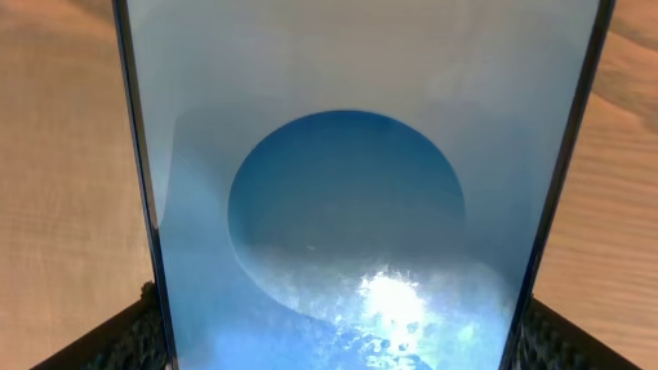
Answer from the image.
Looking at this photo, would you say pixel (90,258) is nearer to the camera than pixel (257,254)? No
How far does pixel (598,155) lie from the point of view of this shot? Approx. 13.5 cm
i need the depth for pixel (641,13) Approx. 11.7 cm
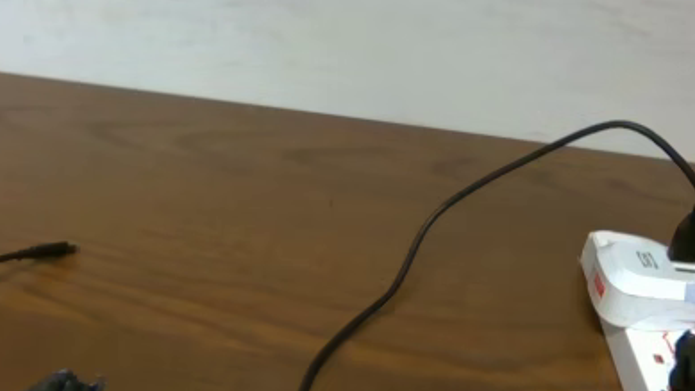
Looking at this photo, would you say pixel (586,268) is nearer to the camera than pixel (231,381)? No
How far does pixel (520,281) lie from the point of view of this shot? Approx. 40.0 cm
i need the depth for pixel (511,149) Approx. 58.2 cm
